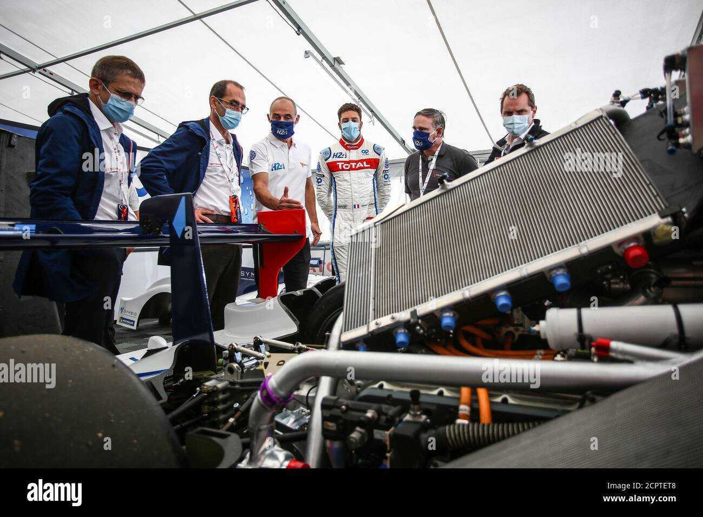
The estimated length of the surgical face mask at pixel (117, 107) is 17cm.
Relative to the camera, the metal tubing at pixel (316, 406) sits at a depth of 101cm.
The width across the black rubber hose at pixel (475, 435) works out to 4cm.
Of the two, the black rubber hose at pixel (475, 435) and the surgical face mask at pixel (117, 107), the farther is the surgical face mask.
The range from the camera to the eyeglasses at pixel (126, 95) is 210cm.
